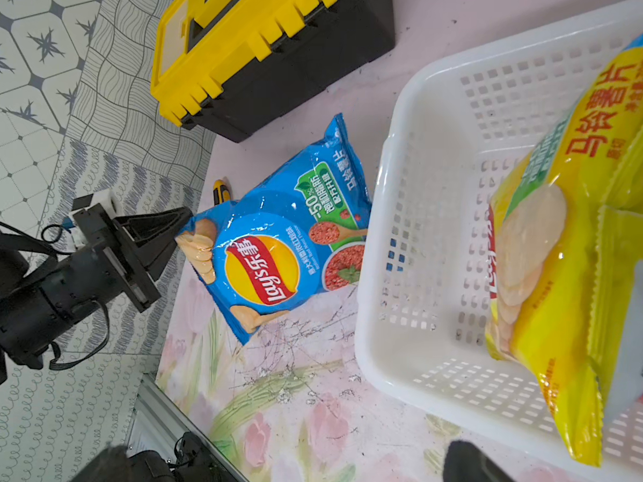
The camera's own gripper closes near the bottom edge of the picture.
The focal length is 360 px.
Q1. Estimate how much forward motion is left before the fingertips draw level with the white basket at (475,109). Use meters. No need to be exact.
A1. About 0.29m.

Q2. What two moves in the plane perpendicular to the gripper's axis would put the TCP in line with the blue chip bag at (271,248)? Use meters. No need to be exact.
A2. 0.01m to the left, then 0.07m down.

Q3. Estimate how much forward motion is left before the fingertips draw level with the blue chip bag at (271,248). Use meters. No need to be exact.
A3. About 0.27m.

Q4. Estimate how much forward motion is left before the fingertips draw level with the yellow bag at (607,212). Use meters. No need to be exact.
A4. About 0.07m.

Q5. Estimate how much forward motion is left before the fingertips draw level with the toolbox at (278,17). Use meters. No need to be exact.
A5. About 0.42m.

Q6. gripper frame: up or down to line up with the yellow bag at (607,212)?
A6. Up.

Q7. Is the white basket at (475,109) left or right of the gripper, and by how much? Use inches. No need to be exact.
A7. 7in to the right.

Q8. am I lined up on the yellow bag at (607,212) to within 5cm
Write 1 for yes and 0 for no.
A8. 0

